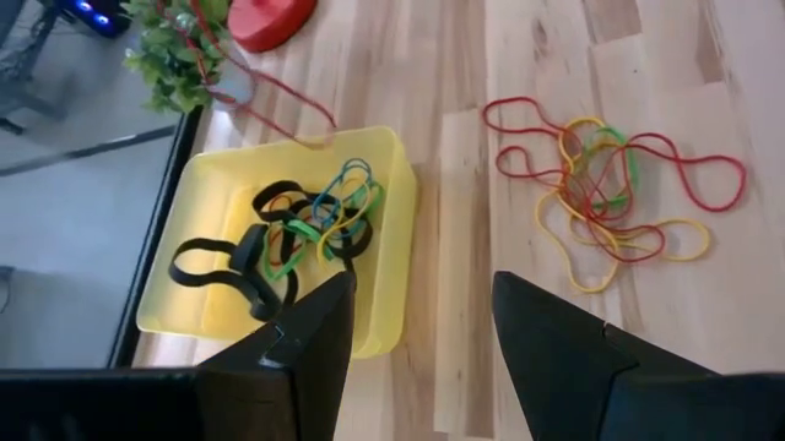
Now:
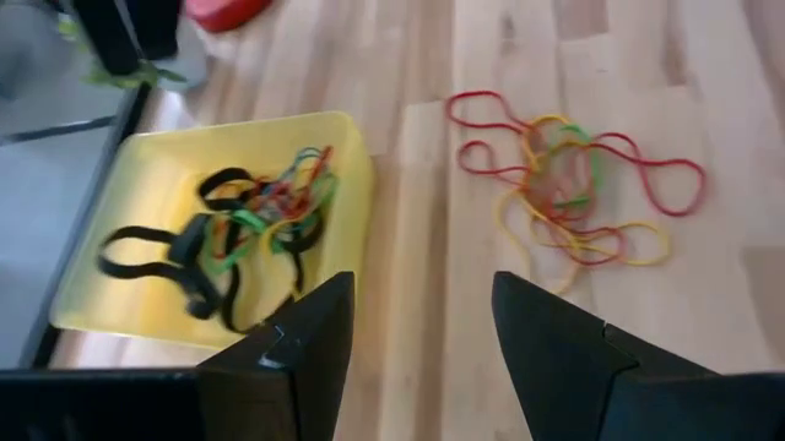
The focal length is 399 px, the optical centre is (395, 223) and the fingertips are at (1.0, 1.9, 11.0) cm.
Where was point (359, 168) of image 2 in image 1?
[404, 177]
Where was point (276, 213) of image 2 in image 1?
[327, 222]
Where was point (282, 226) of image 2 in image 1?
[332, 233]
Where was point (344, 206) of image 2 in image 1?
[391, 214]
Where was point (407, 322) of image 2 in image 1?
[456, 321]
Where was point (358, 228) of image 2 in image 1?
[405, 233]
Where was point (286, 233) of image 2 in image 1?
[336, 240]
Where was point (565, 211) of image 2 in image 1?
[604, 210]
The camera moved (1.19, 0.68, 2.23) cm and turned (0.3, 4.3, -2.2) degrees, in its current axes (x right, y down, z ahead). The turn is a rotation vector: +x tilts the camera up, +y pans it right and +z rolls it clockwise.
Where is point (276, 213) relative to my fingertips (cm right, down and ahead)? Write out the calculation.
In image 1: (327, 222)
Lens distortion: small
With the camera's turn undone = (327, 222) rotated by (-0.3, -4.3, 2.2) degrees = (296, 221)
Disparity in x = 296 − 276 = 20 px
Pixels from centre = 296 − 395 = -99 px
Depth = (focal length × move right − pixels from centre × move ahead) / disparity = (399 × 1.19 − (-99) × 2.23) / 20 = (474.81 − (-220.77)) / 20 = 695.58 / 20 = 34.8 cm
Right of the camera = (x − centre x) × depth / focal length = (276 − 395) × 34.8 / 399 = -10.4 cm
Down from the camera = (y − centre y) × depth / focal length = (213 − 223) × 34.8 / 399 = -0.9 cm
From the fingertips = (right, down, depth) − fingertips = (-10.4, -0.9, 34.8) − (1.0, 1.9, 11.0) = (-11.4, -2.8, 23.8) cm
Between the fingers? no
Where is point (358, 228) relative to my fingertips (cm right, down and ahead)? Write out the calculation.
In image 1: (405, 233)
Lens distortion: small
With the camera's turn undone = (405, 233) rotated by (-0.3, -4.3, 2.2) degrees = (375, 235)
Disparity in x = 375 − 358 = 17 px
Pixels from centre = 375 − 395 = -20 px
Depth = (focal length × move right − pixels from centre × move ahead) / disparity = (399 × 1.19 − (-20) × 2.23) / 17 = (474.81 − (-44.6)) / 17 = 519.41 / 17 = 30.6 cm
Right of the camera = (x − centre x) × depth / focal length = (358 − 395) × 30.6 / 399 = -2.8 cm
Down from the camera = (y − centre y) × depth / focal length = (228 − 223) × 30.6 / 399 = 0.4 cm
From the fingertips = (right, down, depth) − fingertips = (-2.8, 0.4, 30.6) − (1.0, 1.9, 11.0) = (-3.8, -1.5, 19.6) cm
Between the fingers? no
